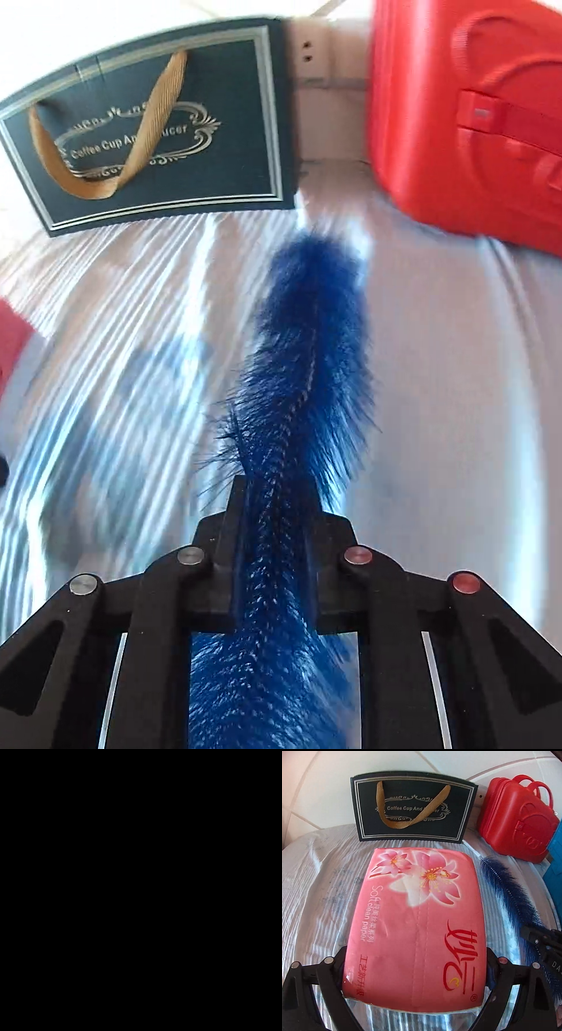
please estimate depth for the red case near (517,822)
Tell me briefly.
Looks like 9.2 inches.

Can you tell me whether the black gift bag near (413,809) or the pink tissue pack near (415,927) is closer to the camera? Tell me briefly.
The pink tissue pack, by the look of it.

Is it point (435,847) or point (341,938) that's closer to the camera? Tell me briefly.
point (341,938)

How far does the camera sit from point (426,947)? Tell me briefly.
2.9 inches, roughly.

